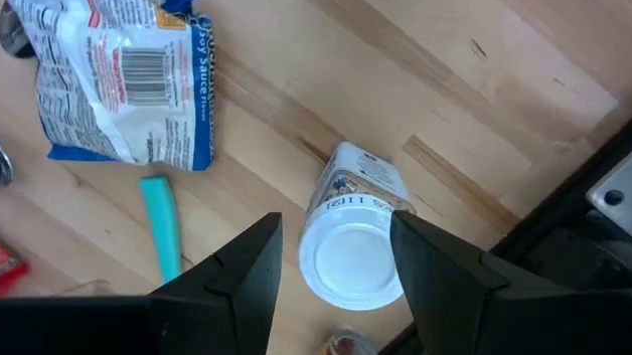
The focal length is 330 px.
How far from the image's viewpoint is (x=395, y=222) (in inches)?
4.35

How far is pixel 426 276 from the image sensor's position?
0.089 metres

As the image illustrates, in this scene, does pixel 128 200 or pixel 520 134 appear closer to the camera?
pixel 520 134

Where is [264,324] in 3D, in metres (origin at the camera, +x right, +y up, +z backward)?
(-0.013, -0.037, -0.082)

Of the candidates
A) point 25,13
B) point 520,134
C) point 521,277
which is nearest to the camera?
point 521,277

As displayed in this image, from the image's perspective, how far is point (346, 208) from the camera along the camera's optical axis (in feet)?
0.389

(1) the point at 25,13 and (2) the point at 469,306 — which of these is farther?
(1) the point at 25,13

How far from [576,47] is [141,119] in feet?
0.825

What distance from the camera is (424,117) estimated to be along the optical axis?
0.682ft

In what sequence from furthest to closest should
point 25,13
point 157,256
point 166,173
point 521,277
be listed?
point 157,256 > point 166,173 > point 25,13 > point 521,277

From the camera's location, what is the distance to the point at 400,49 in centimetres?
19.8

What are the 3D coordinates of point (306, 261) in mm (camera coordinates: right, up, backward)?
(-4, -32, -125)

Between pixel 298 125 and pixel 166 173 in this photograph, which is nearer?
pixel 298 125

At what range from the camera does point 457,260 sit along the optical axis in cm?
7.5

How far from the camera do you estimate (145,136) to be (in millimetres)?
191

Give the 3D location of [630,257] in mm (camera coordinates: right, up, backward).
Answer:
(144, -37, -151)

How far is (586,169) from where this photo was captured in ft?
0.663

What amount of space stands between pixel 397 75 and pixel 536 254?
13.8 cm

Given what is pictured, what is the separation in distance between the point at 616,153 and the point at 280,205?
0.687ft

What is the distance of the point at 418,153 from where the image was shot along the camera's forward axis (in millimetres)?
215

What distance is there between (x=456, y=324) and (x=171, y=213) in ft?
0.702

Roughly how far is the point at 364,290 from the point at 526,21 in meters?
0.178

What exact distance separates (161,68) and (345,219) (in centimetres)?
13.1
